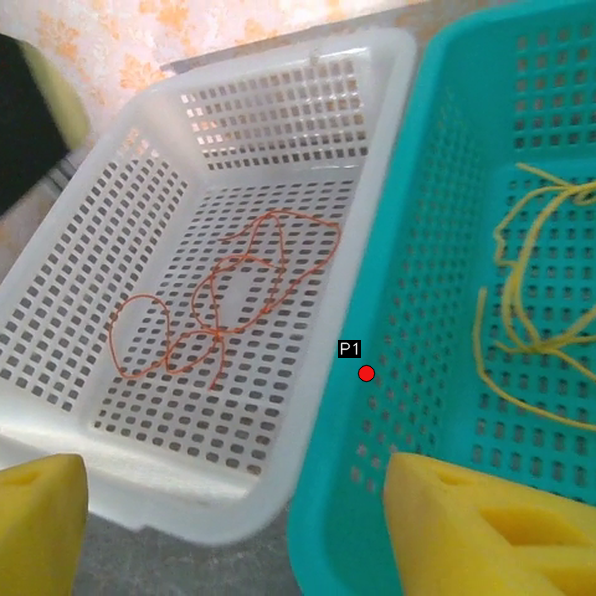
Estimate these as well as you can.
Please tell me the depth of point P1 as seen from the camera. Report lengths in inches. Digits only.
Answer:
8.2
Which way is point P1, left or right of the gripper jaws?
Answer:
right
